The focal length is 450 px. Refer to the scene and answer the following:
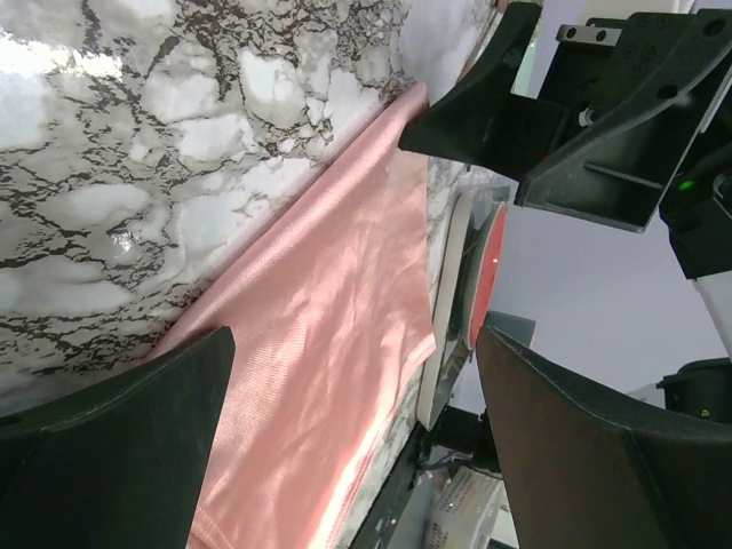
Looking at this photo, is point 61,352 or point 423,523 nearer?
point 61,352

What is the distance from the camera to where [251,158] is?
0.152 meters

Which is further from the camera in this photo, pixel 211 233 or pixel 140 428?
pixel 211 233

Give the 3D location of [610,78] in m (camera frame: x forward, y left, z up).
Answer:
(0.242, -0.132, 0.110)

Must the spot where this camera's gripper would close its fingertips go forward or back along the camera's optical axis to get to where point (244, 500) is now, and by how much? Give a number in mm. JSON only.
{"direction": "forward", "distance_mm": 42}

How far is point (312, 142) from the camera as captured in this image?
186mm

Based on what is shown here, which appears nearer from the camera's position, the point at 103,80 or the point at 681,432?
the point at 681,432

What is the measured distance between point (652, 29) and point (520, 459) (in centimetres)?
23.5

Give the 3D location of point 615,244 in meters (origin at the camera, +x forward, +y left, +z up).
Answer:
(0.818, -0.454, 0.066)

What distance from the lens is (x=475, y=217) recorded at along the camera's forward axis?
1.897 feet

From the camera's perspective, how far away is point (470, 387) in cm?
99.0

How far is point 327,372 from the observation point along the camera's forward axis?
249 millimetres

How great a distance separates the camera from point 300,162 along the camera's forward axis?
18.2 cm

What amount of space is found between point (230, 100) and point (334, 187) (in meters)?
0.071

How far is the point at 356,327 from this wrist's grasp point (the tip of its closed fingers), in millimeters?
122

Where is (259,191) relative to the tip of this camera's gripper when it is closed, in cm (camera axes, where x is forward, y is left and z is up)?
(1.1, 3.3, 5.0)

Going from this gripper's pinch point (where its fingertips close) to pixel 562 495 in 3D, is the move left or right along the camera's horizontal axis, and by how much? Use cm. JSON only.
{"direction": "right", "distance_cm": 4.2}

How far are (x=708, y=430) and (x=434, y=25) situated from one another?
30.1 cm

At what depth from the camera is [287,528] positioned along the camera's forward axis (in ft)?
0.779

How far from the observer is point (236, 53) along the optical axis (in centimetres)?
13.4

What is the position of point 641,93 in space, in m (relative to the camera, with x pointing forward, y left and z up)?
(0.202, -0.124, 0.085)

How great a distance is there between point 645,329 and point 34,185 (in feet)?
3.131

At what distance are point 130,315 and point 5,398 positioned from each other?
3.3 centimetres

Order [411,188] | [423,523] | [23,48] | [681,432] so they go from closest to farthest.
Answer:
[681,432] < [23,48] < [411,188] < [423,523]

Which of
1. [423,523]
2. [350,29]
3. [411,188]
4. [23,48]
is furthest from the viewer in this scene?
[423,523]

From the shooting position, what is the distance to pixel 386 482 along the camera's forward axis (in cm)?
48.8

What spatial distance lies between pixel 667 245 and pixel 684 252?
0.561 metres
